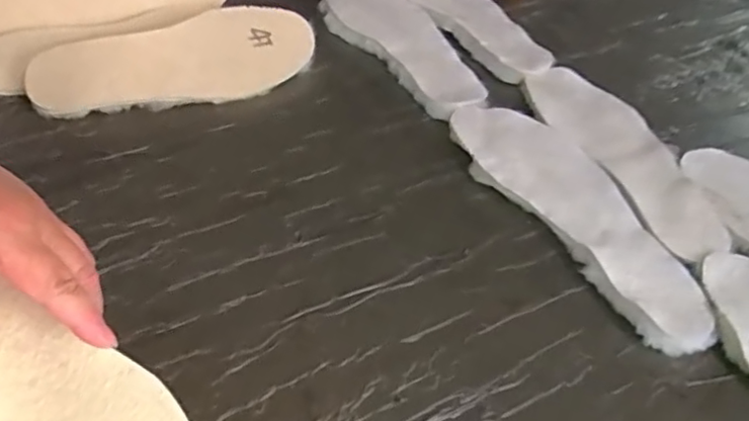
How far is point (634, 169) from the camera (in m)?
0.549
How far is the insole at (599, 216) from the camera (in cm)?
50.5
